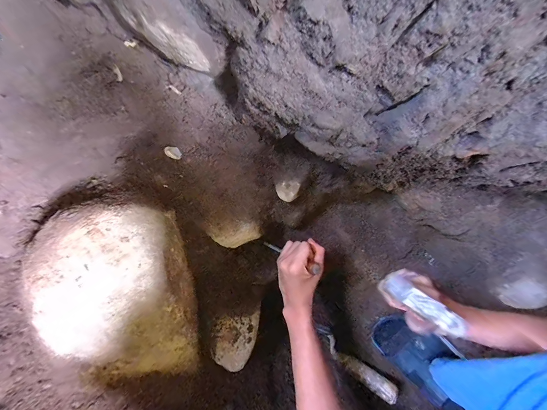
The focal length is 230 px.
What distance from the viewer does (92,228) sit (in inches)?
12.67

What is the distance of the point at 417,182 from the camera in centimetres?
42.7

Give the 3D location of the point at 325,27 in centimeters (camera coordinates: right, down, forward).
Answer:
(5.0, -16.8, 22.2)

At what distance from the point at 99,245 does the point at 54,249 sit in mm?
60

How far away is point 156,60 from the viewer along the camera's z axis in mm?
346

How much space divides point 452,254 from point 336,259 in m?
0.236

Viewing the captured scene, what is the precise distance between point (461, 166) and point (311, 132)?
23.5 cm

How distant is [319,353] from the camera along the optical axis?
368 millimetres

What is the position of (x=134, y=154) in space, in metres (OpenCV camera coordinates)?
(-0.265, -0.097, 0.445)

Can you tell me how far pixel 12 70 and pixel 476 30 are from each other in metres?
0.503

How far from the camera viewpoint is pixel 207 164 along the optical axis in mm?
457

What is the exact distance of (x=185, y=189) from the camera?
45.4 centimetres

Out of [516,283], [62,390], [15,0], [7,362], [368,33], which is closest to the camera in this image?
[368,33]

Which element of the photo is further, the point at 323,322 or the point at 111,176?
the point at 323,322

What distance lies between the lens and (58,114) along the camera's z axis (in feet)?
1.098

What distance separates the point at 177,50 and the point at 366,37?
226 millimetres

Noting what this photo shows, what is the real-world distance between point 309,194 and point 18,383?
582 millimetres

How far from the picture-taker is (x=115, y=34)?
32.9cm

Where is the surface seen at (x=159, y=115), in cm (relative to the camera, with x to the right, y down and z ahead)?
(-19.4, -15.2, 39.5)

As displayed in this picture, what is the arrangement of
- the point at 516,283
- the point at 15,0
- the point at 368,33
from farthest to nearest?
1. the point at 516,283
2. the point at 15,0
3. the point at 368,33

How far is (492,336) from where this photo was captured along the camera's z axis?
12.91 inches

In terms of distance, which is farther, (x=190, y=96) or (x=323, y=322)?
(x=323, y=322)

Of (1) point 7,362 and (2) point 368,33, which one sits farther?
(1) point 7,362
